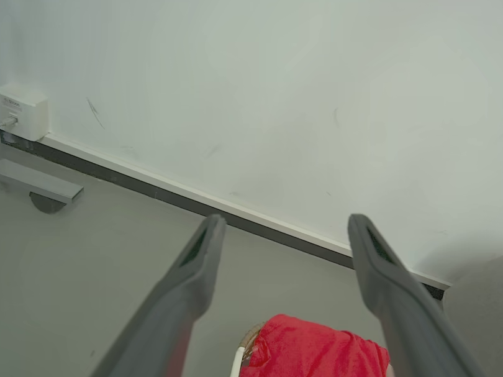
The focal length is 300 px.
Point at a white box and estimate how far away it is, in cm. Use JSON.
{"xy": [20, 103], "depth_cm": 59.3}
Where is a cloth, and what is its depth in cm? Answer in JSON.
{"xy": [316, 368], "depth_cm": 43.9}
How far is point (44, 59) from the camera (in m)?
0.58
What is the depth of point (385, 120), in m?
0.59
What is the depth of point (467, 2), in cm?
46.7
